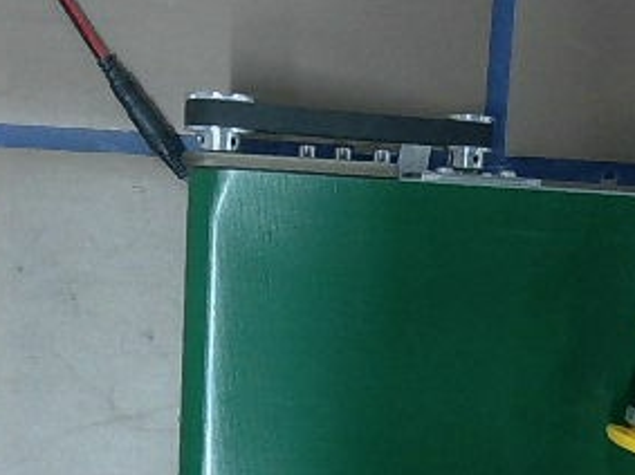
Looking through the camera, the spot at (19, 377) is about 0.472 metres away.
Comparing the spot at (571, 200) and the spot at (185, 135), the more distant object is the spot at (185, 135).
Between the spot at (582, 359) and the spot at (7, 455), the one that comes first in depth is the spot at (582, 359).
Measured from the camera, the closer of the spot at (81, 424) and the spot at (389, 252) is the spot at (389, 252).
A string stretched from the spot at (389, 252) to the spot at (582, 359) would measure 0.087 metres.
The segment joining the spot at (7, 455) and the spot at (81, 424) has a length of 0.037 metres.
